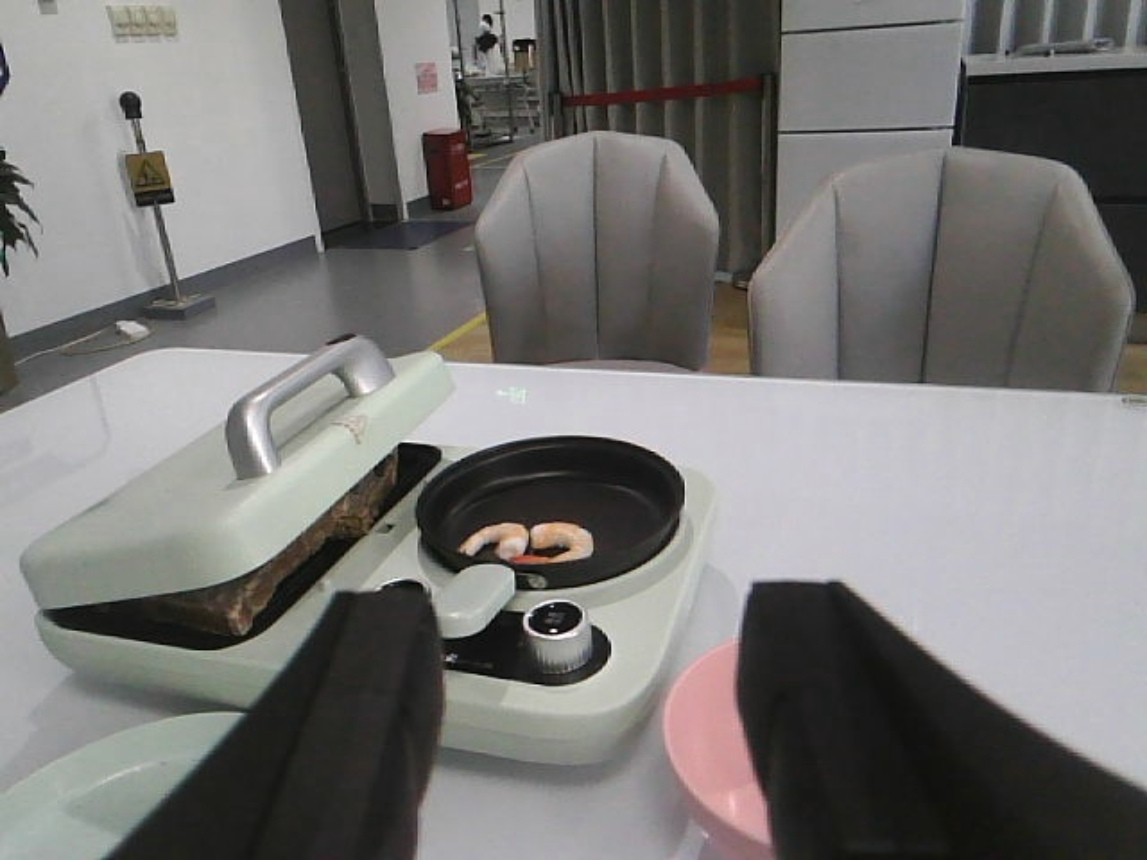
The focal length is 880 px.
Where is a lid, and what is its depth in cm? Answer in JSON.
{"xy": [189, 524], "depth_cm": 43.1}
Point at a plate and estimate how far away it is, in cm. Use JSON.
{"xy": [74, 810], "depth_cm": 42.9}
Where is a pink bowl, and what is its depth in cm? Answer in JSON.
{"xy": [703, 730], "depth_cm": 39.8}
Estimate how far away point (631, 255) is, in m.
1.809
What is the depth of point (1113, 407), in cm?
78.7
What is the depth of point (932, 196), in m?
1.266
